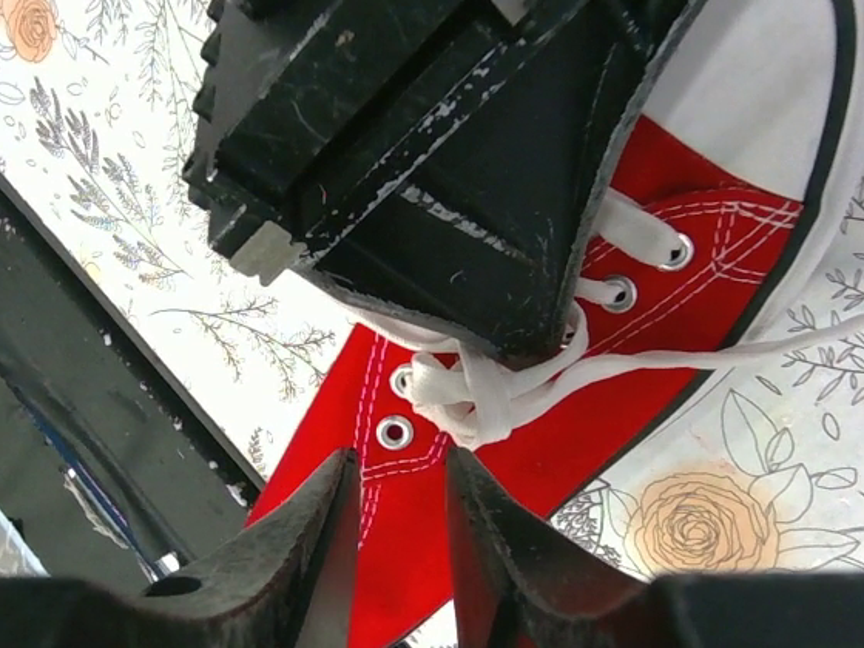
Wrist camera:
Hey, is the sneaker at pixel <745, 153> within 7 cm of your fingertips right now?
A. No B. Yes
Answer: A
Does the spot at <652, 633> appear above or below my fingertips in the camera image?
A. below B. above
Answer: A
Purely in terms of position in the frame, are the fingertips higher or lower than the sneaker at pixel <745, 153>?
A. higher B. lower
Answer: B
